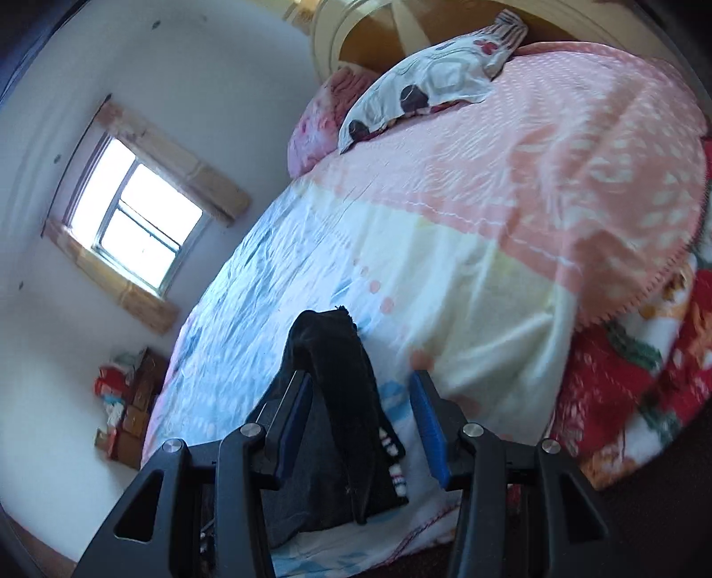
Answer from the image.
**Question:** Depth estimate for the spot at 286,126, please.
A) 5.82 meters
B) 1.92 meters
C) 2.78 meters
D) 4.02 meters
**Answer:** B)

**Question:** What distance separates the spot at 162,279 from the camera?
A) 2.19 meters
B) 3.66 meters
**Answer:** A)

**Question:** Estimate depth: the spot at 145,267.
A) 0.80 meters
B) 1.30 meters
C) 2.10 meters
**Answer:** C)

**Question:** Say the depth of the spot at 556,183.
A) 0.22 meters
B) 0.14 meters
C) 0.10 meters
D) 0.34 meters
**Answer:** C)

**Question:** In this image, is the spot at 570,357 over 0.059 meters away from the camera?
A) Yes
B) No
**Answer:** A)

